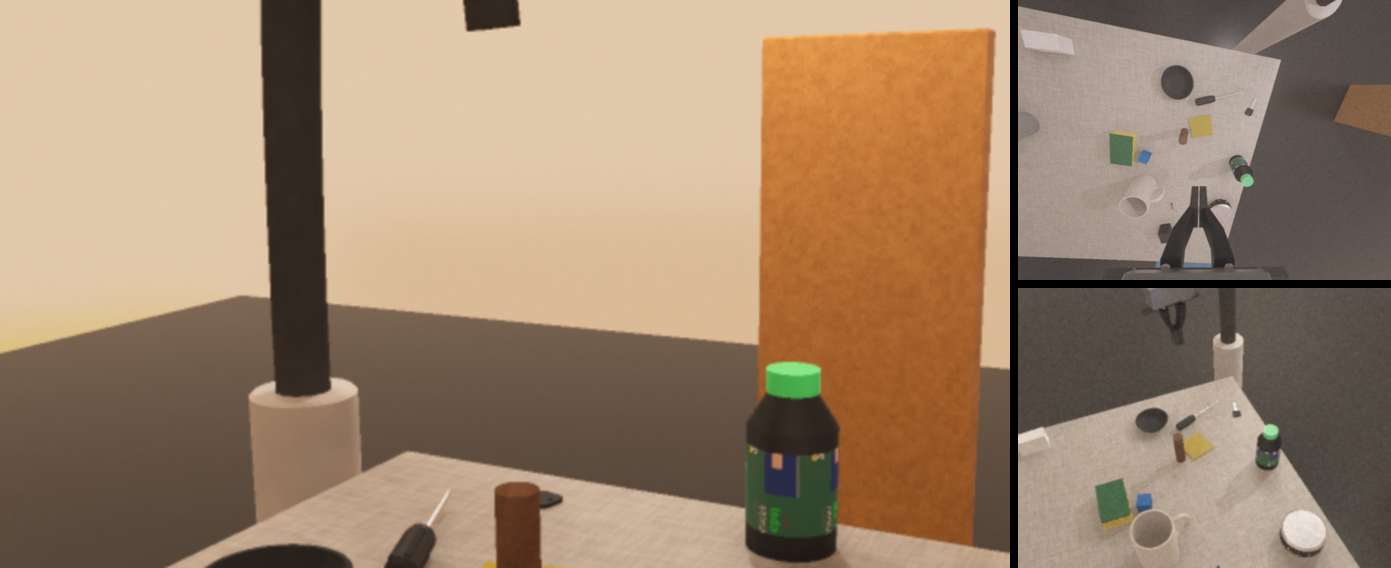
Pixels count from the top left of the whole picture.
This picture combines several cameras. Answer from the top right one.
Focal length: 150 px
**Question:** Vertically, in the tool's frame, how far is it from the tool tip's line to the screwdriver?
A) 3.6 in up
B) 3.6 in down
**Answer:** A

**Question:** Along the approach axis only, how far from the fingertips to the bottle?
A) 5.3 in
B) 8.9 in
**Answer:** B

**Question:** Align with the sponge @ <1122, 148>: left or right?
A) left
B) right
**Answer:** A

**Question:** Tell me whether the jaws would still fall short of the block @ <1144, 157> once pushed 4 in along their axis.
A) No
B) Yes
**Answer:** B

